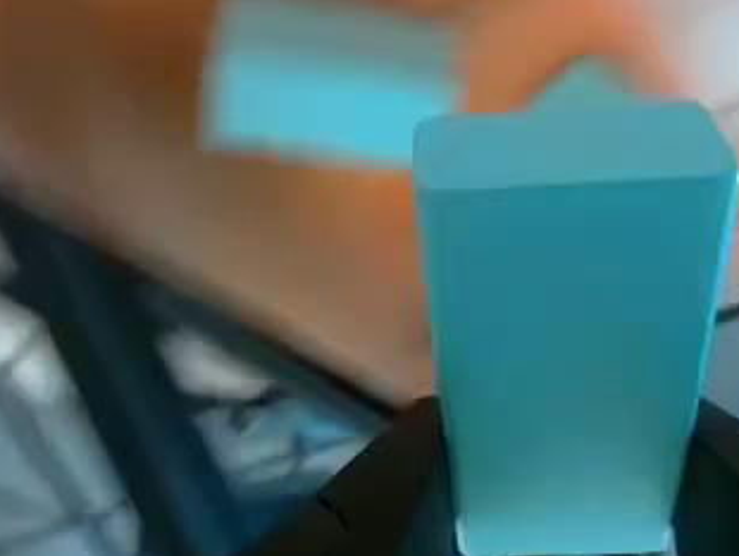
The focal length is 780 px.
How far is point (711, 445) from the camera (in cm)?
8.7
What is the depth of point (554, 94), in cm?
25.7
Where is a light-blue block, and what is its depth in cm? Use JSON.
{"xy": [573, 194], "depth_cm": 6.8}
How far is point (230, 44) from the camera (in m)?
0.195
